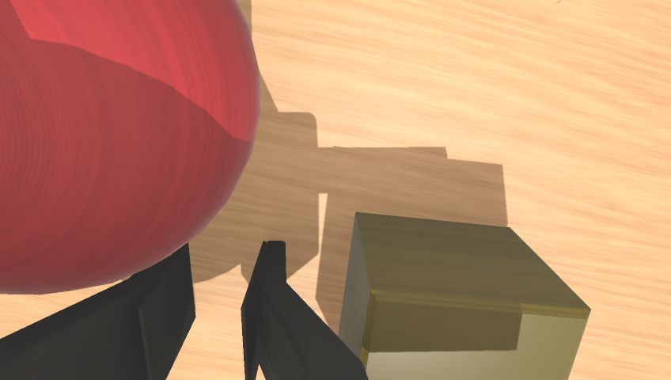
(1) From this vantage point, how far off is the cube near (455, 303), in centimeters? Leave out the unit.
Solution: 8.3
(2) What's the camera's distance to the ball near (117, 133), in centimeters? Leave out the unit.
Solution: 5.3
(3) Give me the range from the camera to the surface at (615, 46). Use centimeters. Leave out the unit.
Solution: 11.0
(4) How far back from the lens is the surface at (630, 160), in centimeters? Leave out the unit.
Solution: 11.9
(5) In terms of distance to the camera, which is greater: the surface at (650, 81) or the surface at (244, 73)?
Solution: surface at (650, 81)
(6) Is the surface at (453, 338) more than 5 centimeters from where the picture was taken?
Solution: Yep
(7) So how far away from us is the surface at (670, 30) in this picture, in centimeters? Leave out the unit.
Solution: 10.9
